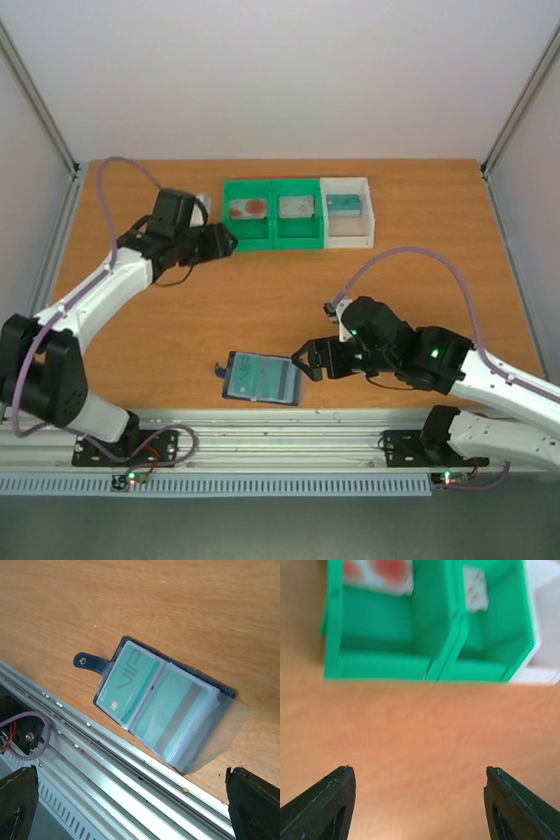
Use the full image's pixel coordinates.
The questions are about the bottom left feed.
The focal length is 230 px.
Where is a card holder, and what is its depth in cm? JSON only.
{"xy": [202, 735], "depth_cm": 22.8}
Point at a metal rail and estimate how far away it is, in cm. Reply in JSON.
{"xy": [120, 758], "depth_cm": 31.5}
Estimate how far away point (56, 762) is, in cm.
35.6
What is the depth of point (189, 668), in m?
0.249
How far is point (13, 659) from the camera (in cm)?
45.1
